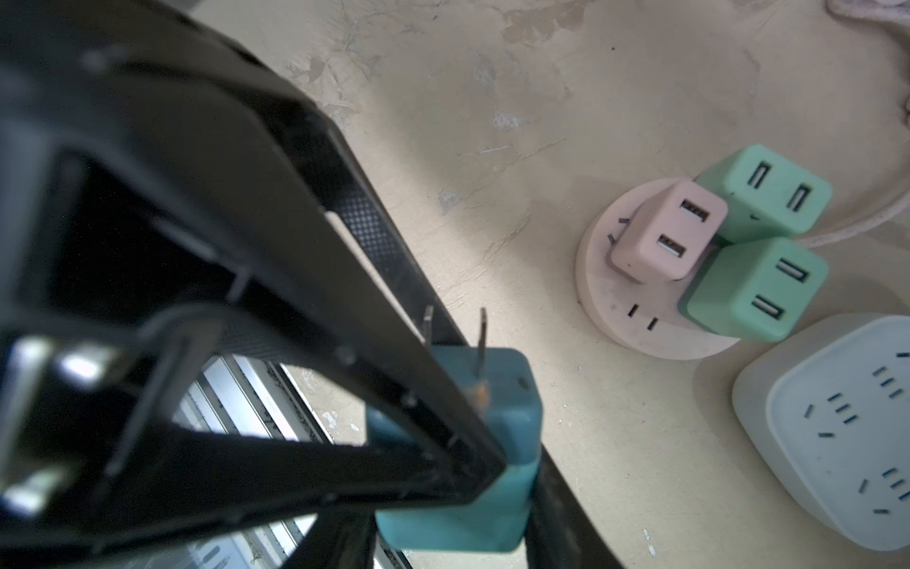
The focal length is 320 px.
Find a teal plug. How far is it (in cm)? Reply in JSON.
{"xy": [775, 196], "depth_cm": 14.1}
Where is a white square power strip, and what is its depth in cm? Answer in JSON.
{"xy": [823, 394], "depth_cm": 17.1}
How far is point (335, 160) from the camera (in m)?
0.076
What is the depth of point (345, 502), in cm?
6.0
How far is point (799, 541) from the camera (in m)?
0.195
